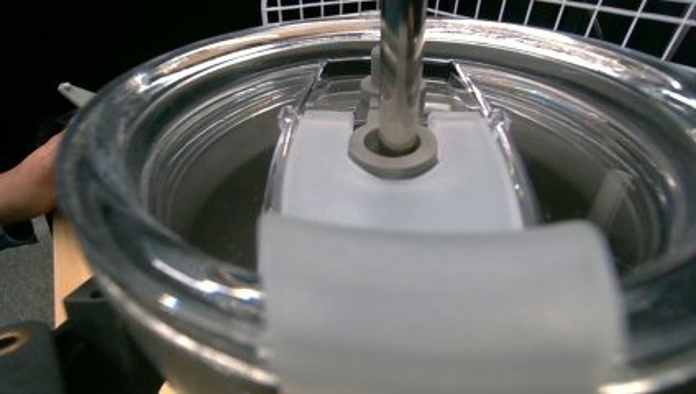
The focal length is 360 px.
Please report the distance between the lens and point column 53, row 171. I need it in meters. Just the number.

0.357

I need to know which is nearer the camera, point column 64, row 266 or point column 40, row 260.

point column 64, row 266

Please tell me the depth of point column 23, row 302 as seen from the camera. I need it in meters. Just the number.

1.072

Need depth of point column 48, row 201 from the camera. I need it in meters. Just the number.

0.374

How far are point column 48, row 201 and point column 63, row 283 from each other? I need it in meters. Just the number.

0.094

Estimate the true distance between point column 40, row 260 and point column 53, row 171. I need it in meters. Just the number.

1.130

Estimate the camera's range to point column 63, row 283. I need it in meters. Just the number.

0.344

